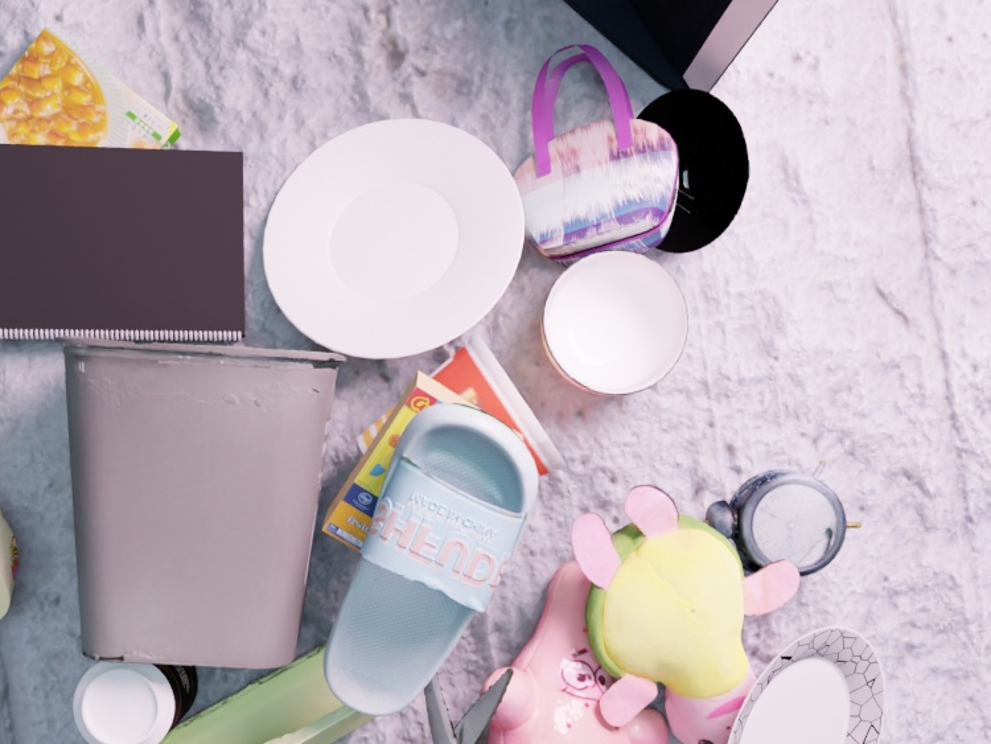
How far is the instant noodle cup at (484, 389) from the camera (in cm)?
93.2
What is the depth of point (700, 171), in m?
0.93
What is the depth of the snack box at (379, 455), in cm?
86.2
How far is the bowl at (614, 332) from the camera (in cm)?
95.9
